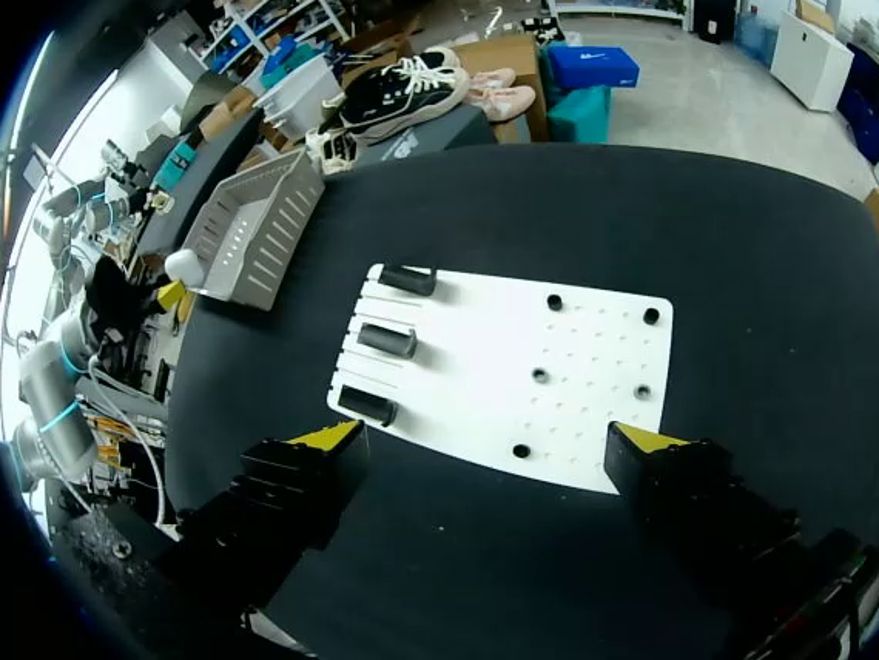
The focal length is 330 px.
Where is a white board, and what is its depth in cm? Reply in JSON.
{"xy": [512, 367], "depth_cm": 25.7}
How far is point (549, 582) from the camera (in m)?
0.188
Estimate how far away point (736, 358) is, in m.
0.212
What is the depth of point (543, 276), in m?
0.288
